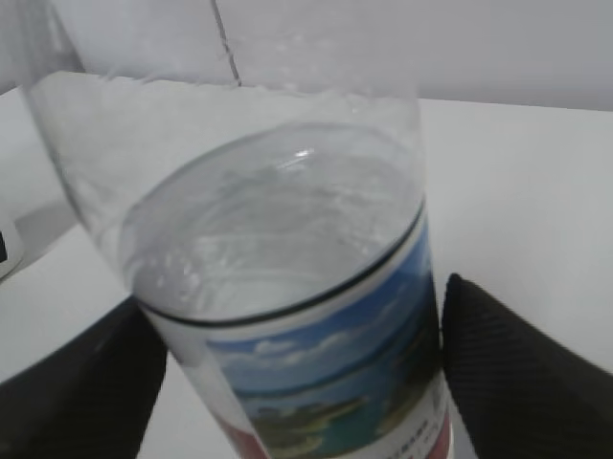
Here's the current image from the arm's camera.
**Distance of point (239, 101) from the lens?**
Around 476 millimeters.

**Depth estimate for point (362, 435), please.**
Around 93 millimeters.

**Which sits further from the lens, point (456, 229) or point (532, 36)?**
Point (532, 36).

